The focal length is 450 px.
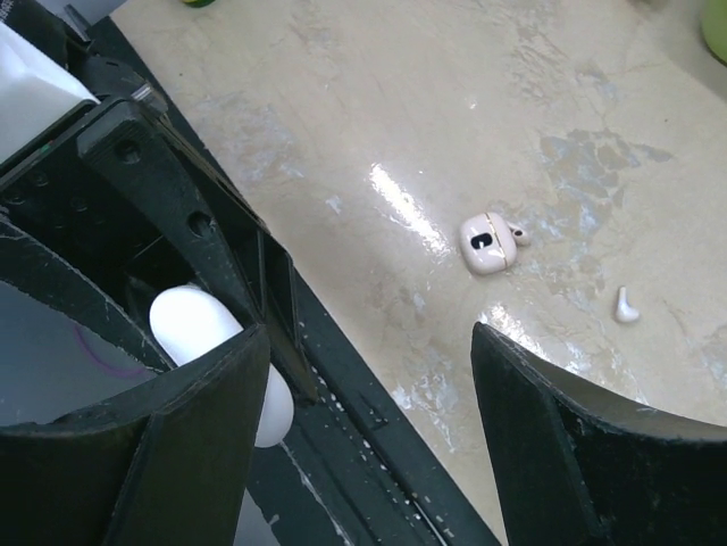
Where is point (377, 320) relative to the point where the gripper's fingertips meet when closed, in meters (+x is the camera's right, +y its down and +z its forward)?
(0.006, 0.019, 0.267)

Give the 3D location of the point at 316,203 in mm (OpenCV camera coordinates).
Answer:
(-57, -78, 452)

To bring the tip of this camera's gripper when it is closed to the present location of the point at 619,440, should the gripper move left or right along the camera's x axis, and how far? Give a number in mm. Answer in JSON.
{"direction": "right", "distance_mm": 34}

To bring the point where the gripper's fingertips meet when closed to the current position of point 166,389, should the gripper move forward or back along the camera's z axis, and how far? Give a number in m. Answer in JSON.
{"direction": "back", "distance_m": 0.060}

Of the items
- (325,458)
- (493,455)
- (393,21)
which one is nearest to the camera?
(493,455)

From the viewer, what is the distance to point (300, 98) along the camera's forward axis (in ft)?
1.588

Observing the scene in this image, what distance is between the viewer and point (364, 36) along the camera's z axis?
48.9 centimetres

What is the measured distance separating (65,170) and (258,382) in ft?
0.325

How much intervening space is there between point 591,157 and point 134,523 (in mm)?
451

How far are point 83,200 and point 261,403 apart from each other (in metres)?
0.099

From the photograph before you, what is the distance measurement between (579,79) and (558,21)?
72 millimetres

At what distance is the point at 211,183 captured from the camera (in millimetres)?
179

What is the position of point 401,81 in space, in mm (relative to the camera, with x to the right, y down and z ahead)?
(30, -209, 468)

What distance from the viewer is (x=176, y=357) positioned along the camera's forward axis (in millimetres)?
156

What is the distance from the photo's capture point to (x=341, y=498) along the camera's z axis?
380mm

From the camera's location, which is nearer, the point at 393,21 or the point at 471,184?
the point at 471,184

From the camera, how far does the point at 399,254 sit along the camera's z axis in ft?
1.398

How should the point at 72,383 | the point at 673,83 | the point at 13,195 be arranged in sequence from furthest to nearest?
1. the point at 72,383
2. the point at 673,83
3. the point at 13,195

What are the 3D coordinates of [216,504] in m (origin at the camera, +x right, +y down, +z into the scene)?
(-0.035, 0.050, 0.098)

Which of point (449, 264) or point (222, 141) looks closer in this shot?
point (449, 264)

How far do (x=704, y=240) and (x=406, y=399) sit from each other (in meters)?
0.295

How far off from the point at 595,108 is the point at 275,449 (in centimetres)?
43.8

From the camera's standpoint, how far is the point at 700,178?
1.299ft

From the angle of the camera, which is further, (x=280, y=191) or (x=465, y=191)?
(x=280, y=191)

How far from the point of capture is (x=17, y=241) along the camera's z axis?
145 millimetres

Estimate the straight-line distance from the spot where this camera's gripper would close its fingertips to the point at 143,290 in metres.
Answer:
0.102

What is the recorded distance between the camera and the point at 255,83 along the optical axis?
1.634 feet
